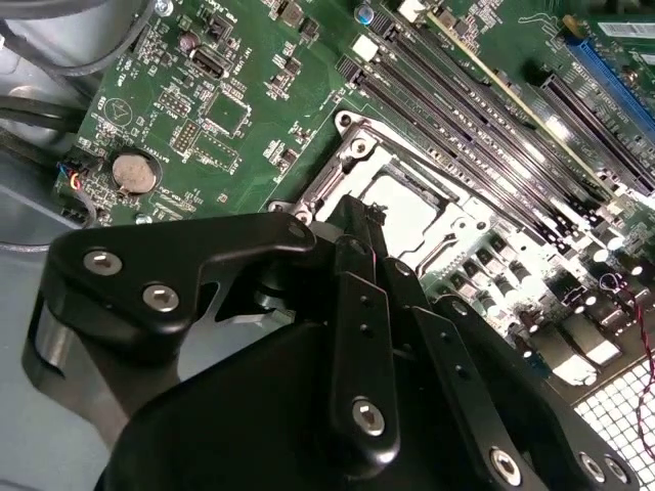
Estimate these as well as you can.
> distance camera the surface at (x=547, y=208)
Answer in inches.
Approximately 8 inches.
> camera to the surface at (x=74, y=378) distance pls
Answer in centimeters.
Roughly 7 centimeters from the viewpoint.
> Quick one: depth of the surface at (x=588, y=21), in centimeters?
Maybe 15 centimeters.
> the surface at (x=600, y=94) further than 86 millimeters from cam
yes
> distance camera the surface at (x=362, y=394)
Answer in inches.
About 3 inches from the camera.
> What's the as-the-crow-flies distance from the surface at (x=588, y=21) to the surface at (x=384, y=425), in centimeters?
I get 17 centimeters.
